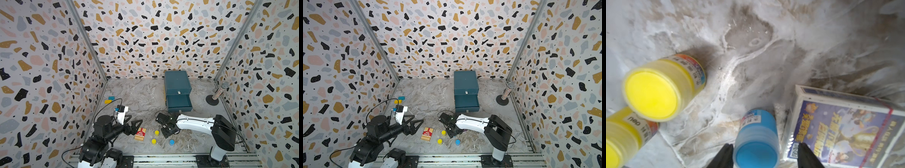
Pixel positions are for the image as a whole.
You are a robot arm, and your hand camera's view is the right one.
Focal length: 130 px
**wrist cam: the blue card box at 842,134 above or below the jaws' center line, how far
Use cm.**
up 0.5 cm

**The blue card box at 842,134: still ahead of the fingertips after they advance 2 cm in the direction they face?
[1] Yes [2] No**
2

**Looking at the image, how far left or right of the fingertips is the blue card box at 842,134?
[1] left 6.0 cm [2] right 6.0 cm**
2

